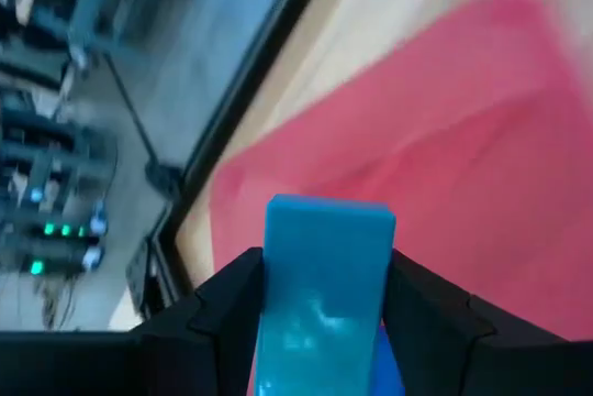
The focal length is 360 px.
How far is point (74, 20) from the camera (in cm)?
263.8
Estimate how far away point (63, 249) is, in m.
3.698
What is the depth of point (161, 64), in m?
2.671
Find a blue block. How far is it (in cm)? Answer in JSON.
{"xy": [327, 251], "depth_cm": 9.3}
